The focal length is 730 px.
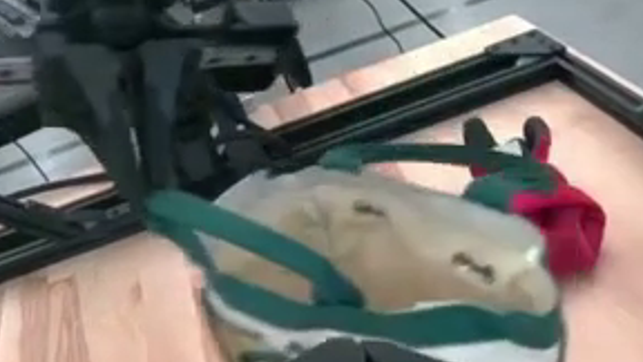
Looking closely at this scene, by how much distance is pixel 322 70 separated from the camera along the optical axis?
306.8cm

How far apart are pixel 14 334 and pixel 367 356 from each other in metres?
0.605

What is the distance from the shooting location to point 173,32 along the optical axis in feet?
1.143

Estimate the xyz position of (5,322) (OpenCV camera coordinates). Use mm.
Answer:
(-285, 128, 632)

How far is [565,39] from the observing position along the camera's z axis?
109.88 inches

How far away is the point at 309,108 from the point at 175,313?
1.059ft

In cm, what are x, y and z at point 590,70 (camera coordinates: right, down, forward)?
(25.8, -10.4, 71.7)

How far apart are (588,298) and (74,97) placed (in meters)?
0.355

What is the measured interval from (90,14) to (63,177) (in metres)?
0.546

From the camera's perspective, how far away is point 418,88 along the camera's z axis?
2.538 ft

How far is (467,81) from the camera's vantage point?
0.771 meters

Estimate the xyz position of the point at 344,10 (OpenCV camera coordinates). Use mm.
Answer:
(109, -812, 3580)

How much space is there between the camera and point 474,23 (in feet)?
10.177

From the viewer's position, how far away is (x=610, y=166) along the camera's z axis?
0.608 m

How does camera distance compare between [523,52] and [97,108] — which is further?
[523,52]

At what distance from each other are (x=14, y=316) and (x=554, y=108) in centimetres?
53.7

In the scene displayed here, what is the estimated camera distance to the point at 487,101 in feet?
2.429

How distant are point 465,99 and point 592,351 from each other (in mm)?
343

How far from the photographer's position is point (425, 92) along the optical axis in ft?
2.523
